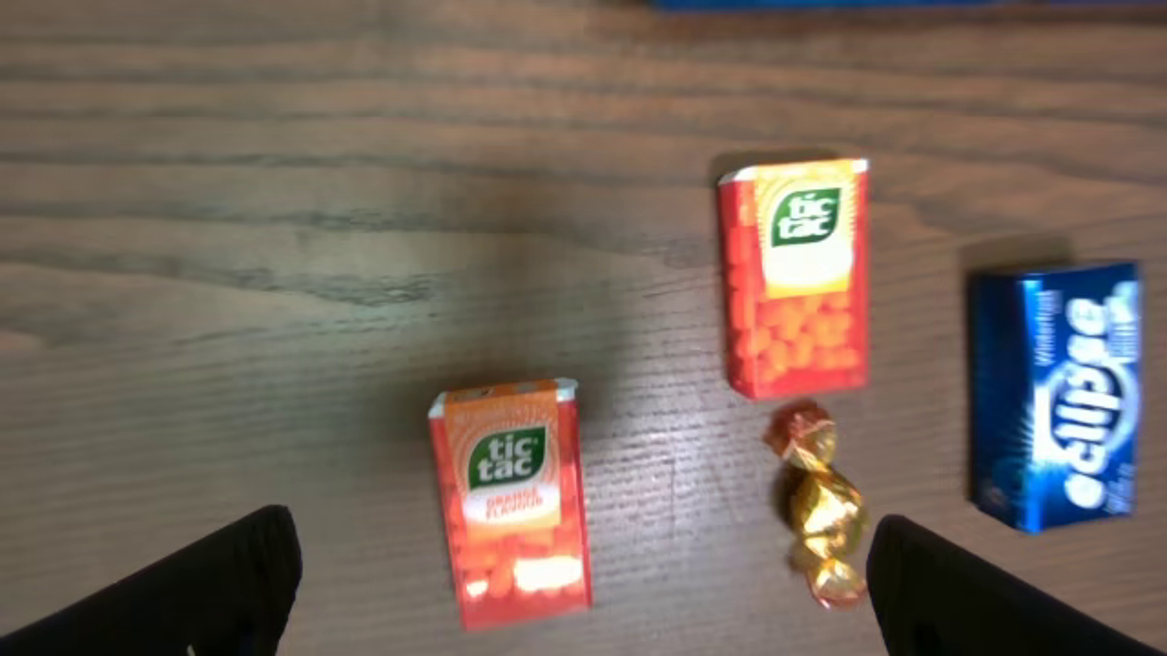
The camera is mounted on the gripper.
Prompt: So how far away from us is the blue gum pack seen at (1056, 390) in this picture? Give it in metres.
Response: 0.169 m.

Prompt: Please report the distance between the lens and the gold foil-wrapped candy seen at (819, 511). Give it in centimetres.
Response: It's about 17.2 cm away.

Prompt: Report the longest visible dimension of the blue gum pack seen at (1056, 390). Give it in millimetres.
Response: That's around 76 mm.

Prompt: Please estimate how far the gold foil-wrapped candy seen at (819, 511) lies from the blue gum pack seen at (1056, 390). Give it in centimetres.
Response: My estimate is 7.6 cm.

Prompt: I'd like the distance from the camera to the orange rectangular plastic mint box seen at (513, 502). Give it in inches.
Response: 6.2 in or so.

